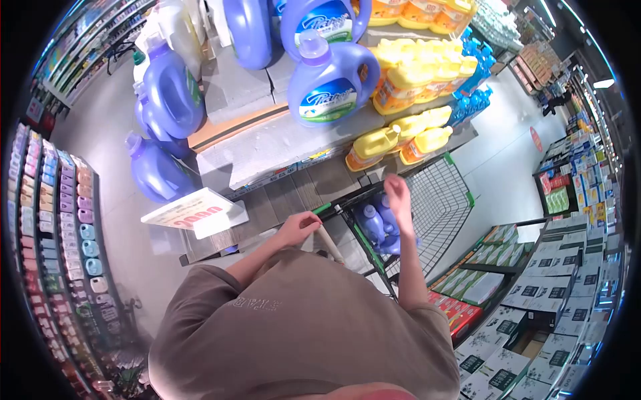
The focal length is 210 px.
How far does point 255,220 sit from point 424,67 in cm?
71.4

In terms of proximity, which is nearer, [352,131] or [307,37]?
[307,37]

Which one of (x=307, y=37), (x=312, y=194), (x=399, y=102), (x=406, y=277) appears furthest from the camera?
(x=312, y=194)

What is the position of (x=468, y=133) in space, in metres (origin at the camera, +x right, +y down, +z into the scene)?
(0.792, -0.347, 0.873)

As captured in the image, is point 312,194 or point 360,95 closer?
point 360,95

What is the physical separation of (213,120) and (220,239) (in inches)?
16.17

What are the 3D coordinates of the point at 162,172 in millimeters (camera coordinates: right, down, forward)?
(-388, -60, 385)

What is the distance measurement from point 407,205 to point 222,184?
48.5 cm

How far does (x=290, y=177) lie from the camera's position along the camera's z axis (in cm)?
73.9

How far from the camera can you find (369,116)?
1.917 feet

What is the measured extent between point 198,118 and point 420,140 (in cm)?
67.6

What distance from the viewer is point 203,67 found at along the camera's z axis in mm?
489

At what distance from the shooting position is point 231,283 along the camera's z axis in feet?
1.290

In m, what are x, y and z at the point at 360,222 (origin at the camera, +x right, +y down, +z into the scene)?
(0.190, 0.123, 1.014)

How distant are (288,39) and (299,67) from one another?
91 mm

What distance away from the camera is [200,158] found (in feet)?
1.667

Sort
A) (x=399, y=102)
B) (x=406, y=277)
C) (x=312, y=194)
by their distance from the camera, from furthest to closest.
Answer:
1. (x=312, y=194)
2. (x=399, y=102)
3. (x=406, y=277)

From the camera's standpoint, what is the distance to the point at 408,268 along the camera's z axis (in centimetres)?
45.2

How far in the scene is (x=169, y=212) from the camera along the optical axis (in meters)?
0.390

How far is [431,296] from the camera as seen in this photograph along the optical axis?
1263 mm

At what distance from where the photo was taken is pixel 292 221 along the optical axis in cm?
52.8

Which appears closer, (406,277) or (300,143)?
(406,277)

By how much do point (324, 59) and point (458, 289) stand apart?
60.14 inches
